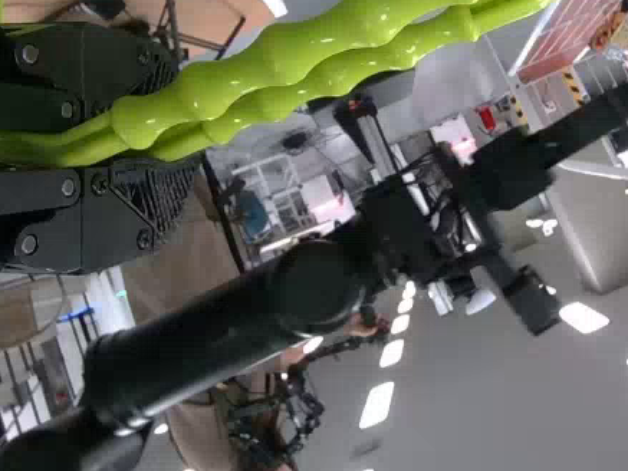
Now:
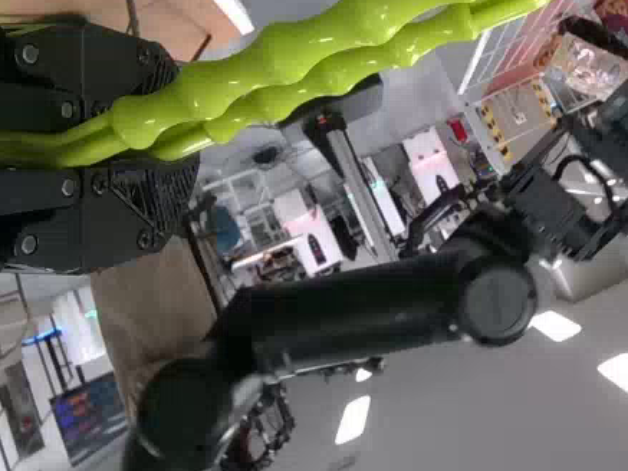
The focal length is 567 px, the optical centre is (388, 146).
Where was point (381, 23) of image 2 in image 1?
moved
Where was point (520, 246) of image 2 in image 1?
moved
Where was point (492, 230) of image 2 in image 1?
moved
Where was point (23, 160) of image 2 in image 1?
on the gripper
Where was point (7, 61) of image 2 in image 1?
on the gripper
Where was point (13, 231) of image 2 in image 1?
on the gripper
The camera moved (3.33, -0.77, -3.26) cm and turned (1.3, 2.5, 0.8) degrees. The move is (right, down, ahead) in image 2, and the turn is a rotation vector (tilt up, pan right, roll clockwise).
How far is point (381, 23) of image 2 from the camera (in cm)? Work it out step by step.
Match in image 1: it moved, so can't triangulate
Depth by eye ≈ 12.9 cm
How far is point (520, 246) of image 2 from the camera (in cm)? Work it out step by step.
Match in image 1: it moved, so can't triangulate
Depth by eye ≈ 48.5 cm
